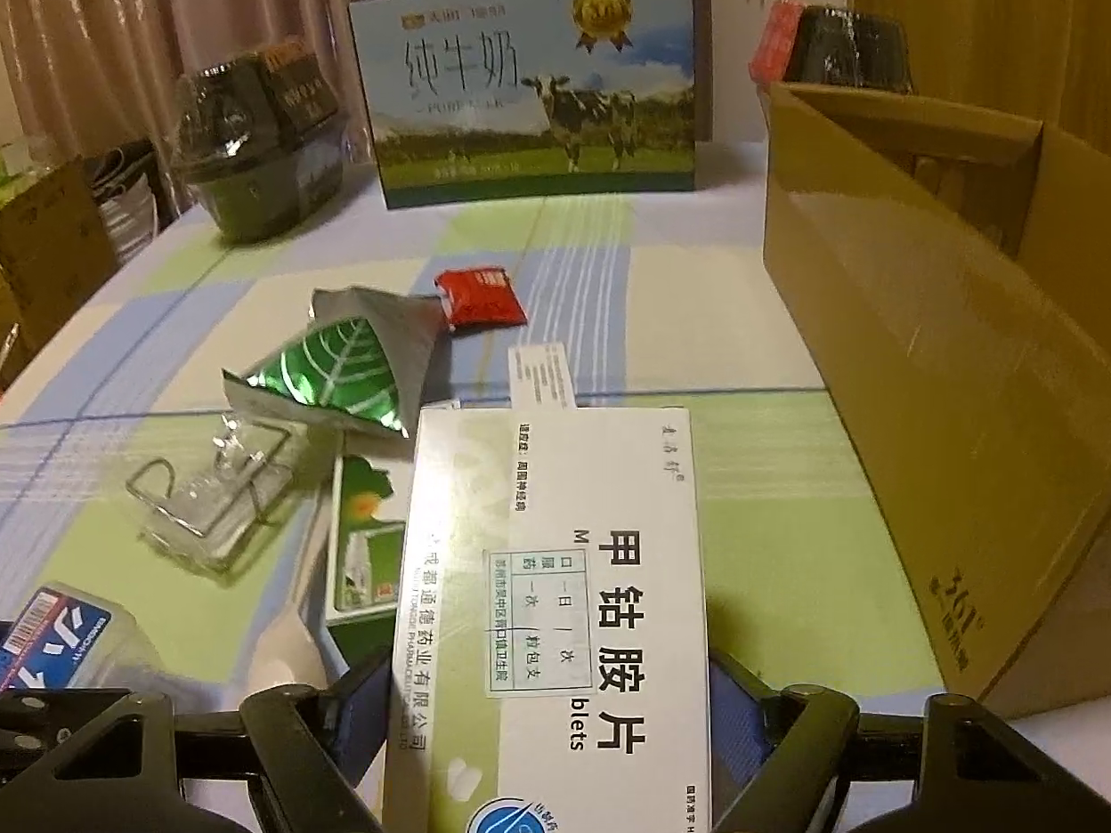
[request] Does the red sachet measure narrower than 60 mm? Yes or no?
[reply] Yes
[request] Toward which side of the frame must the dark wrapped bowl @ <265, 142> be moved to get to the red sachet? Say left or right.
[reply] Right
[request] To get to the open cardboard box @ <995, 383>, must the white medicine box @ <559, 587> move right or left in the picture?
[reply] Right
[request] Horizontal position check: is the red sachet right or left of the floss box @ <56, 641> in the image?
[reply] Right
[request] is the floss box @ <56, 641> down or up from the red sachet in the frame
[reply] Down
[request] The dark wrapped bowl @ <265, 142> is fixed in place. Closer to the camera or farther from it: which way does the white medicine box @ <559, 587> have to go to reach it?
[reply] Farther
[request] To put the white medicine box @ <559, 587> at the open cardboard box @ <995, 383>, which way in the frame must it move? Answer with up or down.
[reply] Up
